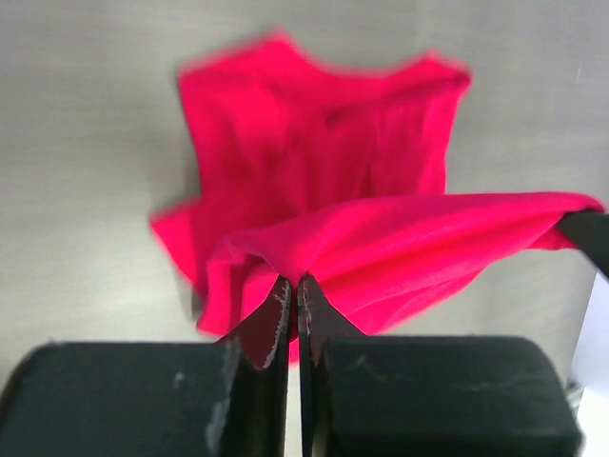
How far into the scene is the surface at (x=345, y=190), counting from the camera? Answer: Approximately 0.287 m.
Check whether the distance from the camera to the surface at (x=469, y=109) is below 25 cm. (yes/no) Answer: No.
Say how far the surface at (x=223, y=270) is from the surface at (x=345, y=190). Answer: Approximately 0.112 m.
